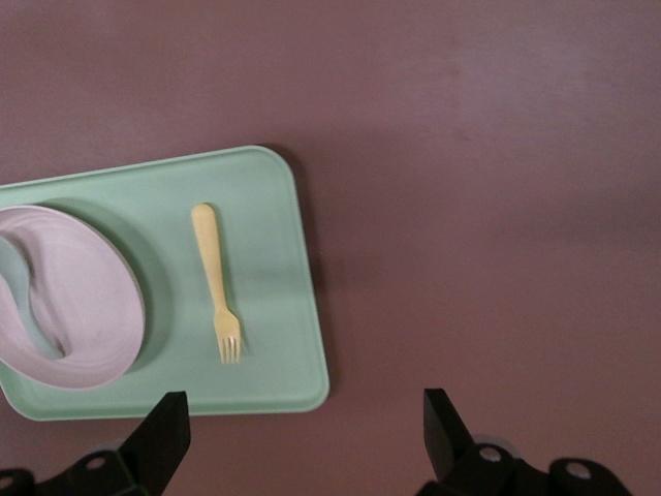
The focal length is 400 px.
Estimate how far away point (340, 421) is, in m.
0.417
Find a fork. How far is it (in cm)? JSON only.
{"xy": [205, 224], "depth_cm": 36.3}
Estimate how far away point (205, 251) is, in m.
0.371
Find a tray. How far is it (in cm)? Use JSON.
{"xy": [138, 206], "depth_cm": 36.9}
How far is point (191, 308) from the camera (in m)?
0.395
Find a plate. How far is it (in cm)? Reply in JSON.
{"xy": [86, 297], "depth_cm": 40.3}
